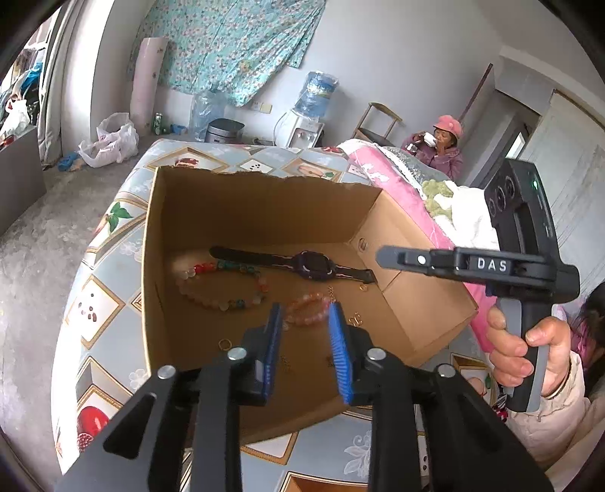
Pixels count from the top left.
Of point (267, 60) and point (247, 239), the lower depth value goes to point (247, 239).
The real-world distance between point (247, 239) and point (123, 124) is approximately 157 cm.
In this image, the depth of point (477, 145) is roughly 228 cm.
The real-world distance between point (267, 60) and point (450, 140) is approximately 148 cm.
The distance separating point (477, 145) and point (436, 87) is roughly 127 cm.
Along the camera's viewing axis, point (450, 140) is 123 cm out.
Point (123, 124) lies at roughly 101 cm from the camera.
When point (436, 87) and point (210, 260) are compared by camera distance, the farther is point (436, 87).
